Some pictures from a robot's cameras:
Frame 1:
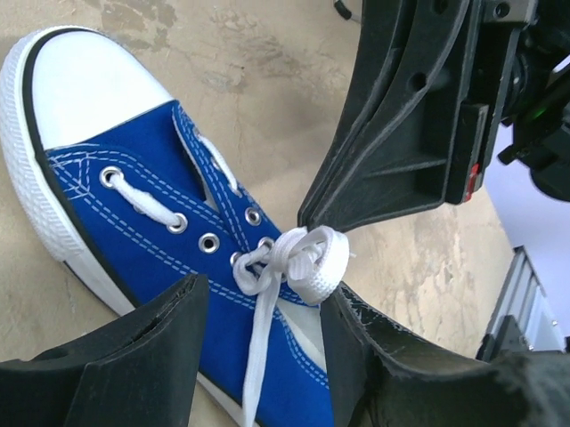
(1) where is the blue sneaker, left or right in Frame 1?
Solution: left
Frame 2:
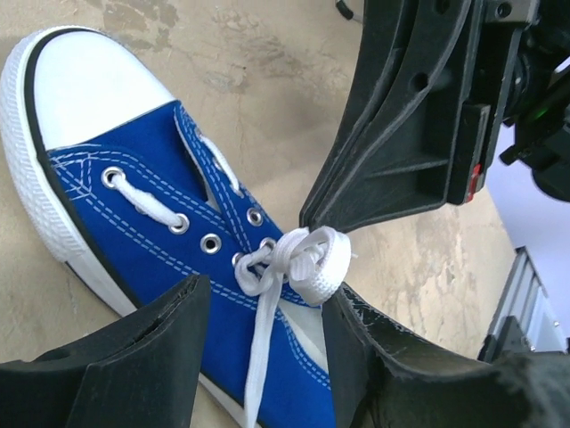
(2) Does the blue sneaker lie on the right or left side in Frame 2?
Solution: left
